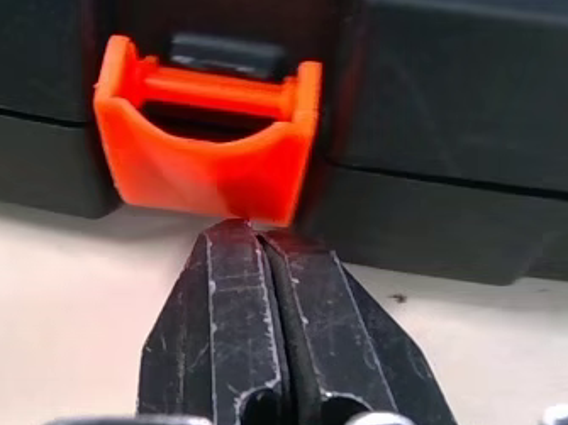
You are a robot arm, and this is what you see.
> farther from camera: the small orange plastic latch @ (209, 148) or point (560, 368)?
point (560, 368)
> Is point (187, 385) or is point (26, 226) the farther one from the camera?
point (26, 226)
> Length of the straight line joining point (560, 368) and the small orange plastic latch @ (209, 148)?
0.078 m
> Find the distance between point (409, 112) and point (212, 397).
0.047 m
> Range to point (212, 397)?
0.061 m
> ok so point (409, 112) and point (4, 176), which one is further away from the camera in this shot
point (4, 176)
